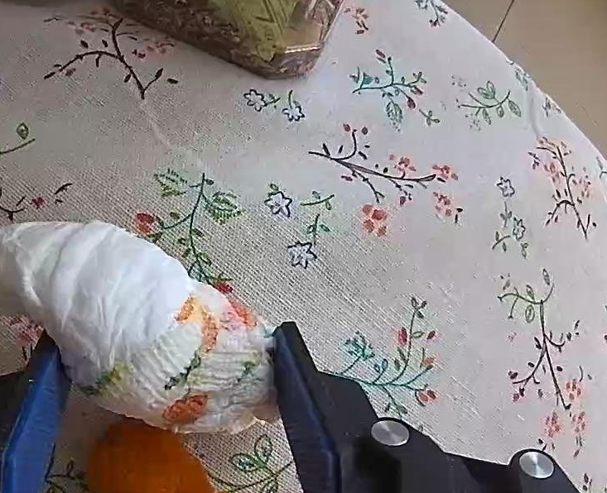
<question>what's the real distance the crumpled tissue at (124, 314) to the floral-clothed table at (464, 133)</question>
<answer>About 0.172 metres apart.</answer>
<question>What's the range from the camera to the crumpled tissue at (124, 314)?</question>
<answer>The camera is 0.099 metres from the crumpled tissue at (124, 314).</answer>
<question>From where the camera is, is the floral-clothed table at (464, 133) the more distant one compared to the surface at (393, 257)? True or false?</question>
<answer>true</answer>
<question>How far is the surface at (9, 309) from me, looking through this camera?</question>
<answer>0.098 metres from the camera.</answer>
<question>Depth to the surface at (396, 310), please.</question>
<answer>Roughly 0.171 metres from the viewpoint.</answer>
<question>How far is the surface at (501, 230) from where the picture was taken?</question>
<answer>0.202 metres or so.</answer>
